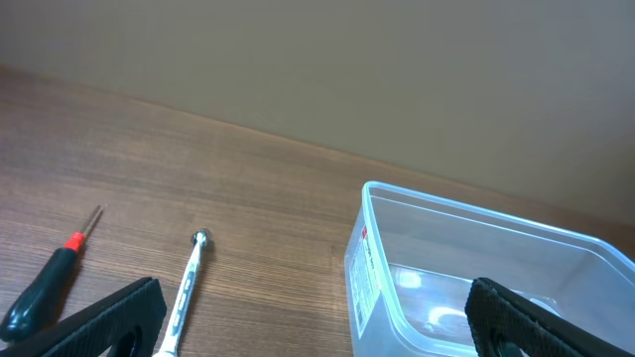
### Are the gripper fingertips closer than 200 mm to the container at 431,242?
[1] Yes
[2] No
2

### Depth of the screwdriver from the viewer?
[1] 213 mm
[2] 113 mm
1

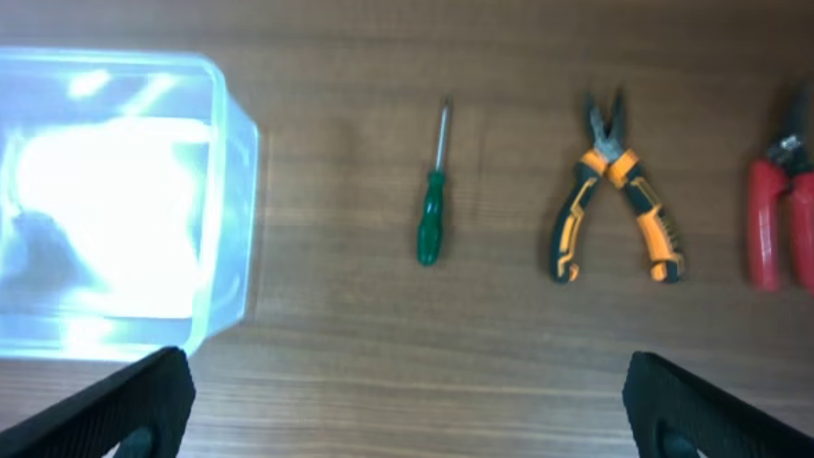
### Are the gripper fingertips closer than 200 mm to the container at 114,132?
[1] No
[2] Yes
1

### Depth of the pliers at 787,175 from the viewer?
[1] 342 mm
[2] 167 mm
1

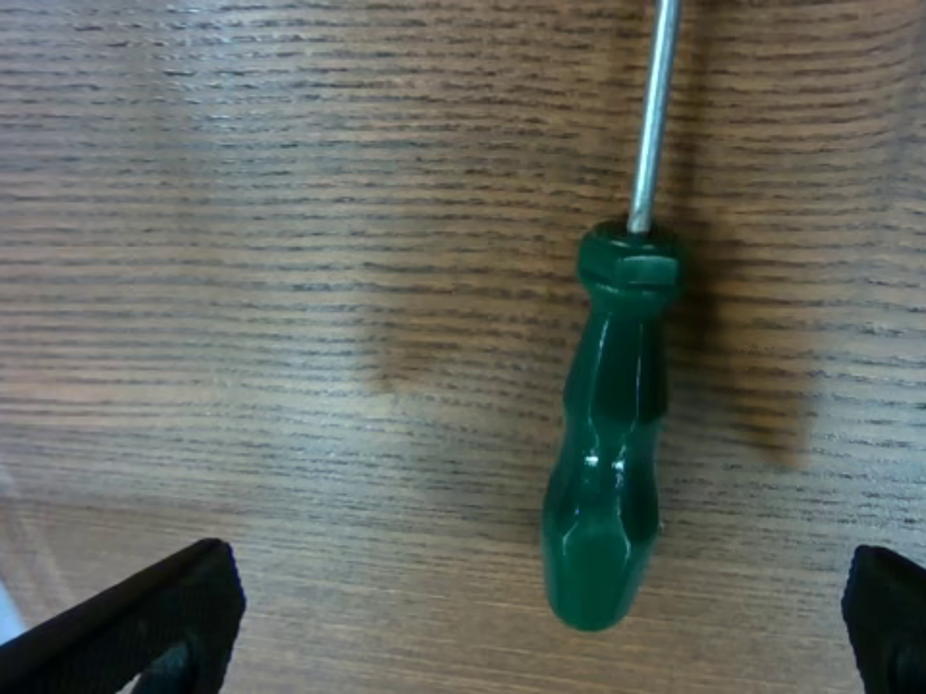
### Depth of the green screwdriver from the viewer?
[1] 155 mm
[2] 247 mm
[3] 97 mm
3

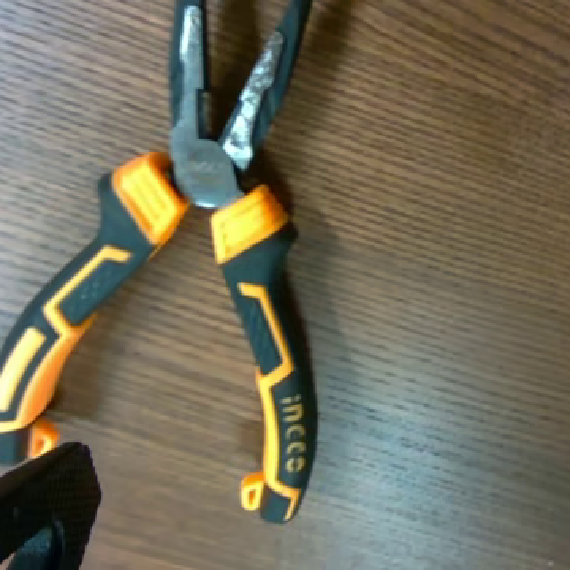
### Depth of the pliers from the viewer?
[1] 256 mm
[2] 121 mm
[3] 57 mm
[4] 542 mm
2

